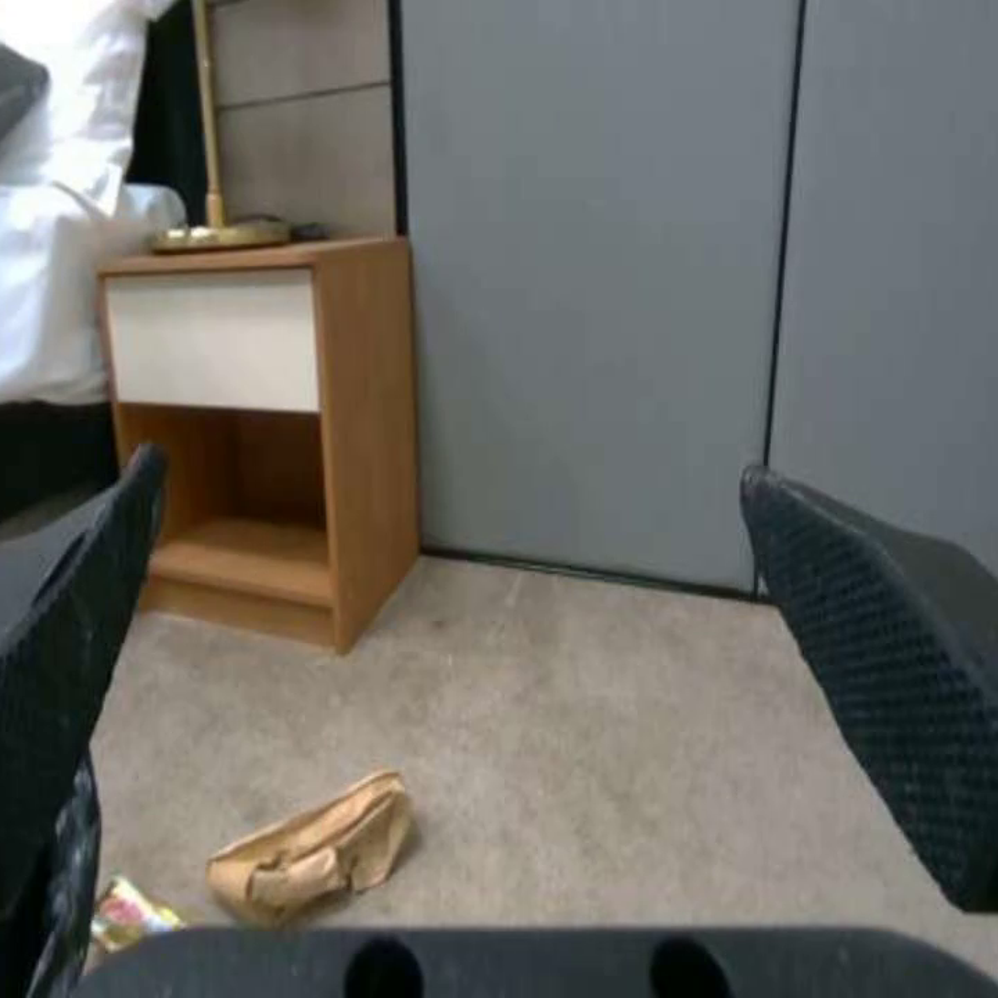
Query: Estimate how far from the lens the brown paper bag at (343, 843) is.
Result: The z-distance from the camera to the brown paper bag at (343, 843) is 24.5 in.
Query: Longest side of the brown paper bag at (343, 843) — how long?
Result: Based on the photo, the length of the brown paper bag at (343, 843) is estimated at 7.1 in.
